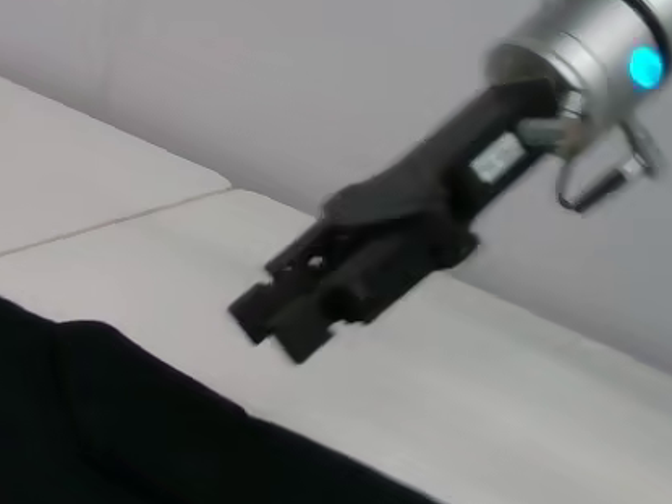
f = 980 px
**Question:** How far off is the spot at [361, 5] from the spot at [255, 389] in inches?
**Answer:** 16.1

**Question:** Depth to the spot at [616, 219], please. (in inches)
**Answer:** 31.4

**Question:** Tell me the distance between the camera and the spot at [12, 73]. (in inches)
**Answer:** 37.2

**Question:** Depth to the spot at [255, 389], please. (in inches)
**Answer:** 20.9

**Question:** Depth comparison between the spot at [272, 5] and the spot at [75, 316]: which is farther?
**Answer:** spot at [272, 5]

